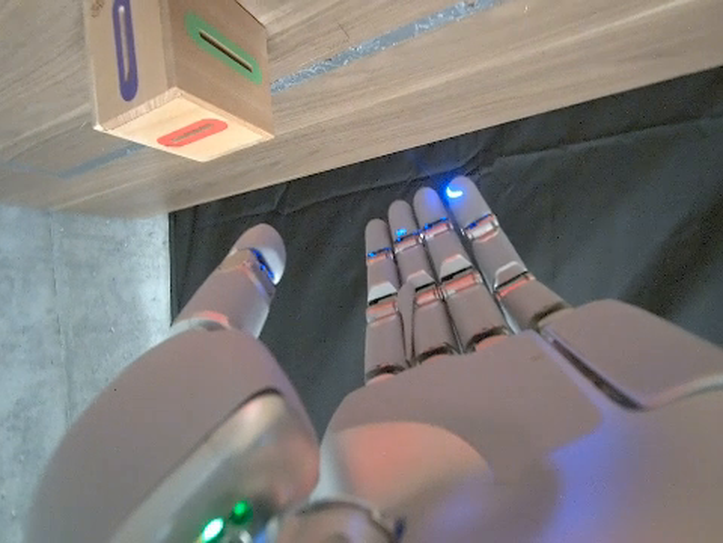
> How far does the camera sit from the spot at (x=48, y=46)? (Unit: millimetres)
308
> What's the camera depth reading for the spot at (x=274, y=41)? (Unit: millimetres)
318
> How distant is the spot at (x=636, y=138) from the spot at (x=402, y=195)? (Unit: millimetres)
355
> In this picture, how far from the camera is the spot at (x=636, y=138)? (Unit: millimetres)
452
